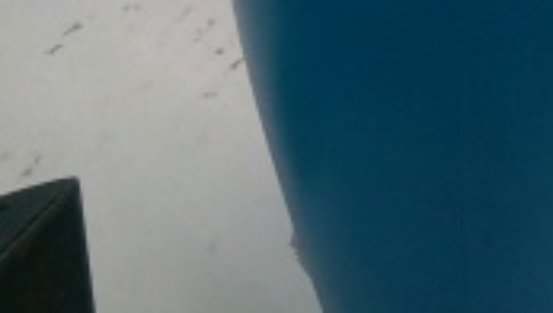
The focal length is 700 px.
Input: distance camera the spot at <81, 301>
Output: ~9.1 centimetres.
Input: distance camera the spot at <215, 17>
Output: ~22.4 centimetres.
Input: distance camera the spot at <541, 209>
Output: ~6.3 centimetres.
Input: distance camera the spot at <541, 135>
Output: ~5.7 centimetres.
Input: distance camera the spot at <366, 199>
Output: ~6.8 centimetres.
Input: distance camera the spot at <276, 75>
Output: ~6.6 centimetres.
